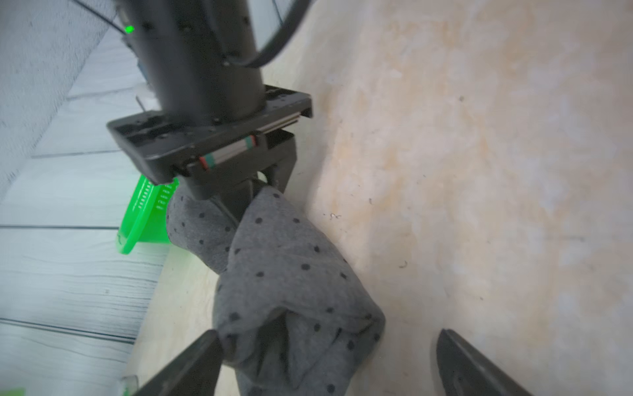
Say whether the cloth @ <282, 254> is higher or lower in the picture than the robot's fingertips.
Higher.
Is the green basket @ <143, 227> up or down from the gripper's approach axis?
Down.
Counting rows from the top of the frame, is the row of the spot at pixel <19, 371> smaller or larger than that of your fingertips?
Larger.
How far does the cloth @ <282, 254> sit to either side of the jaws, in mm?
20 mm to the left.
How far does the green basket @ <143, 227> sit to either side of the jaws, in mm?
229 mm to the left.
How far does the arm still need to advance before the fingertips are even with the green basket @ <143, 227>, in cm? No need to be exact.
Roughly 18 cm.
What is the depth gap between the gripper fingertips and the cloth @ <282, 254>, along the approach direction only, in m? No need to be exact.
Roughly 0.03 m.
